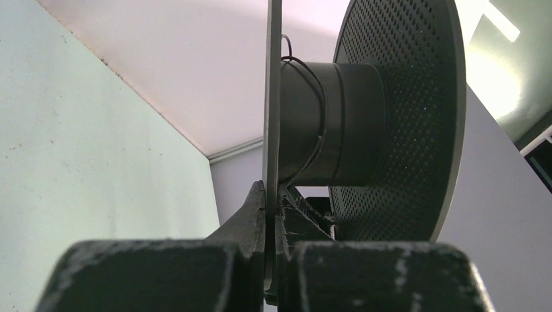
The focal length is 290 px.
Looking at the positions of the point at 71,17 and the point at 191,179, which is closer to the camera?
the point at 71,17

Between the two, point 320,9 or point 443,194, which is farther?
point 320,9

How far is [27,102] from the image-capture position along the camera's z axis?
38.7 cm

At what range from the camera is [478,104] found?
905mm

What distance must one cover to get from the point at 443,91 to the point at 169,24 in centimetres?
60.6

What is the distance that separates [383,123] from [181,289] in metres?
0.149

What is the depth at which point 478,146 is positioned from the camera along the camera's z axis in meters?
0.851

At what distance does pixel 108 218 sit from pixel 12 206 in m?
0.144

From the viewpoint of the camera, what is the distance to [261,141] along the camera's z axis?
41.25 inches

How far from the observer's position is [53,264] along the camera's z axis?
344 millimetres

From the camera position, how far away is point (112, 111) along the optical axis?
566 millimetres

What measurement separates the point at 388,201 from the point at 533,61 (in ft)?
6.454

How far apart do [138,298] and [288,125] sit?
13.7 cm

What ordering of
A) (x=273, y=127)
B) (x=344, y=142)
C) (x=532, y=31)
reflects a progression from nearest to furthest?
1. (x=273, y=127)
2. (x=344, y=142)
3. (x=532, y=31)

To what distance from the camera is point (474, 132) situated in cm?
87.0

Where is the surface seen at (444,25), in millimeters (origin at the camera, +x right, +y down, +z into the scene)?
(67, -52, 113)

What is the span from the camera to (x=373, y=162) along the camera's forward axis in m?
0.164

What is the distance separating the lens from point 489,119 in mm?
879

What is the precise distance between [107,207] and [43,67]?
9.27 inches

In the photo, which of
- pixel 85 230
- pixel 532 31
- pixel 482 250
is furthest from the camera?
pixel 532 31

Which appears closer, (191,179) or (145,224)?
(145,224)

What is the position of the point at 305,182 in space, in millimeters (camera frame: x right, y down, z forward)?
(18, 16, 172)

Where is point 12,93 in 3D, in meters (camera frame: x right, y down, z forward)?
(-0.344, -0.082, 0.371)
